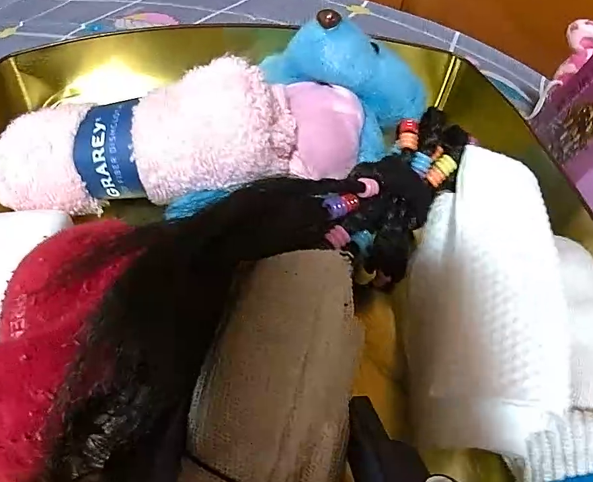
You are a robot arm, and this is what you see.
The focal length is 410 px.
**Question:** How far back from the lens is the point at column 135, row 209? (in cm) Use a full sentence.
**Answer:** The point at column 135, row 209 lies at roughly 16.5 centimeters from the camera.

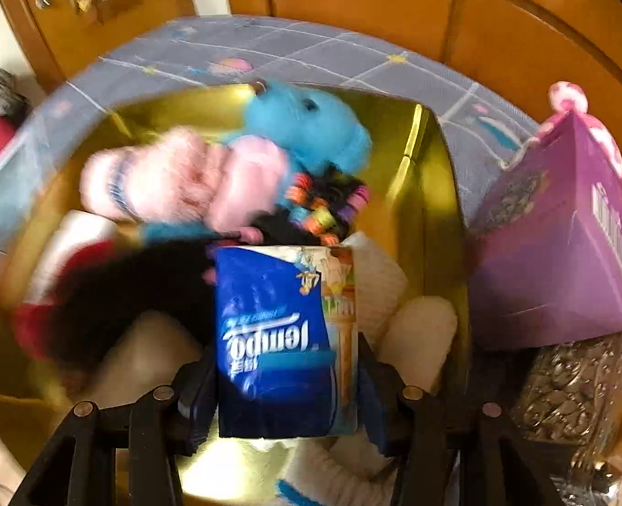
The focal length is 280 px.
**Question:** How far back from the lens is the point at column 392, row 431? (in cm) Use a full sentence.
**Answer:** The point at column 392, row 431 lies at roughly 6.4 centimeters from the camera.

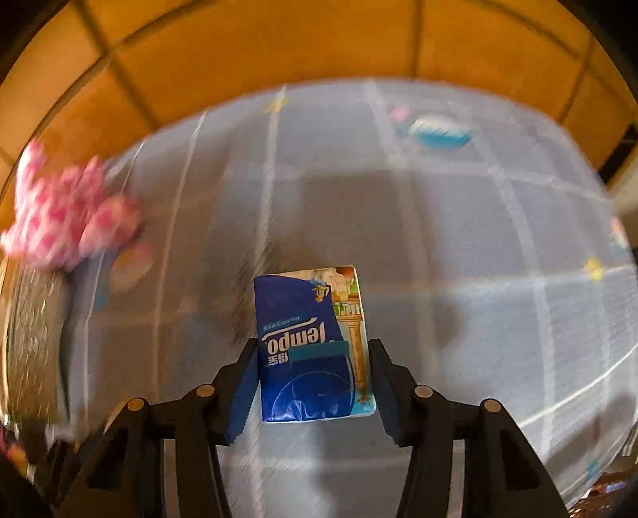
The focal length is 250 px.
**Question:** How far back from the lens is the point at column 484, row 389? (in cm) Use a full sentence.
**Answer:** The point at column 484, row 389 lies at roughly 11.0 centimeters from the camera.

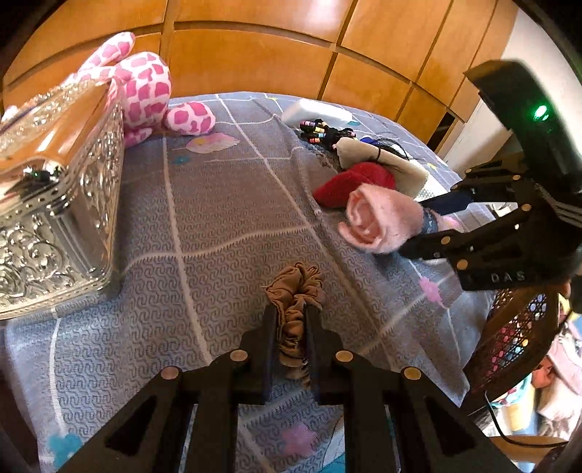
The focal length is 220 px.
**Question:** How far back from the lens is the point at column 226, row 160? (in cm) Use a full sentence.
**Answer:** The point at column 226, row 160 lies at roughly 21.3 centimeters from the camera.

